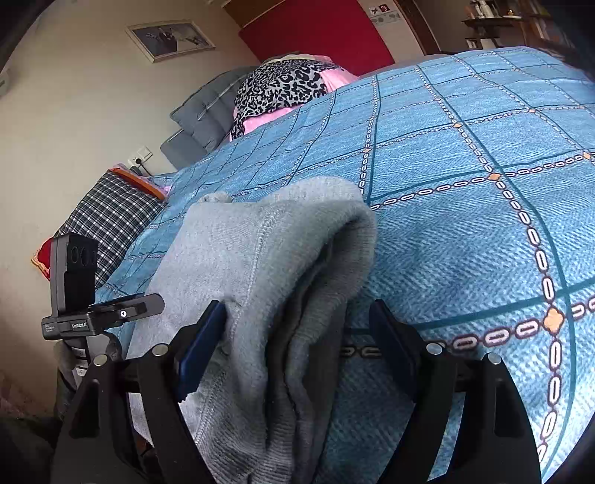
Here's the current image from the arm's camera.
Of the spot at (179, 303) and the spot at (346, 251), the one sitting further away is the spot at (179, 303).
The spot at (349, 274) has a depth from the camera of 11.0cm.
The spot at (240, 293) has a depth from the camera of 10.8cm.
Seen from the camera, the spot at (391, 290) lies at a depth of 11.4cm.
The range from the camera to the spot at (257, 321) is 8.8cm.
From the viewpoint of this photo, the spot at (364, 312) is 11.6cm away.
